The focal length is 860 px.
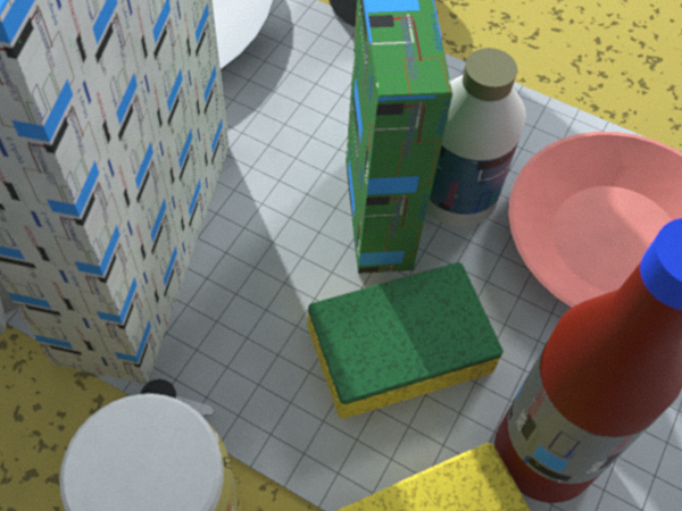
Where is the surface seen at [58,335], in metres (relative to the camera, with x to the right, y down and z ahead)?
(-0.160, 0.045, 0.487)

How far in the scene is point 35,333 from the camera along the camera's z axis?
1.612 feet

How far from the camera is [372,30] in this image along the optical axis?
0.44 meters

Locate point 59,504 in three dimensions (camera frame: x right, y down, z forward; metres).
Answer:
(-0.160, 0.141, 0.491)

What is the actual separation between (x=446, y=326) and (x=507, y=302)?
6.4 cm

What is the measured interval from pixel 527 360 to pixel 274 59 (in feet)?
0.98

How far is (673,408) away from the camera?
1.751ft

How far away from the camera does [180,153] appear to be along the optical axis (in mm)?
497

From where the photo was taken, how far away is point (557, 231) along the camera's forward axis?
1.937 feet

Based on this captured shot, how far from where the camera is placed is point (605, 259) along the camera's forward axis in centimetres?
58.0

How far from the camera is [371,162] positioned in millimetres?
465

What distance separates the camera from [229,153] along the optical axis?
0.62 meters

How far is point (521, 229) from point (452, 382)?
0.376 ft

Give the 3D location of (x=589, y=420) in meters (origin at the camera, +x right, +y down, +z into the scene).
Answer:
(0.111, 0.074, 0.393)

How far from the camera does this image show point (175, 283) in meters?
0.55
